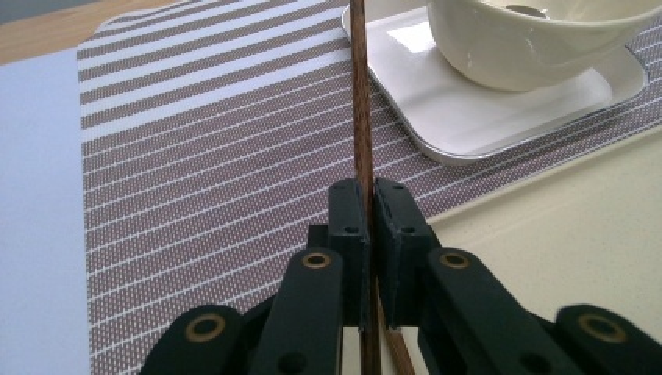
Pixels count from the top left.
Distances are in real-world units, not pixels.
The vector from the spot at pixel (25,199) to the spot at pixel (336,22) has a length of 9.0 in.
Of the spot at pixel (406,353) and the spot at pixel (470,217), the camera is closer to the spot at pixel (406,353).
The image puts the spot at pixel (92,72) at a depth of 9.3 in.
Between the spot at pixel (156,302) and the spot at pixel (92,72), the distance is 7.1 in.
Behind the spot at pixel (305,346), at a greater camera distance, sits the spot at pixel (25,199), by 5.5 in.
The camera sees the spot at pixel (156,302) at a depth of 6.2 in.
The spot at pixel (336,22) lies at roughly 10.0 in from the camera.
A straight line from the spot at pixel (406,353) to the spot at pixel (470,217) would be 2.8 in long.
